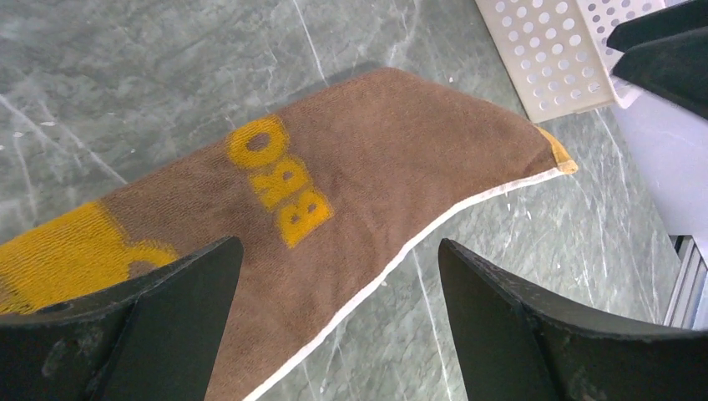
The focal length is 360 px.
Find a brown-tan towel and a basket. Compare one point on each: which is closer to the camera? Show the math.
Brown-tan towel: pixel (332, 181), depth ≈ 23.6 cm
Basket: pixel (549, 32), depth ≈ 31.7 cm
Depths: 23.6 < 31.7
Closer to the camera: brown-tan towel
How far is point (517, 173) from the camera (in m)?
0.275
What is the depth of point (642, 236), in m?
0.485
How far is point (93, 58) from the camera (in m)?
0.181
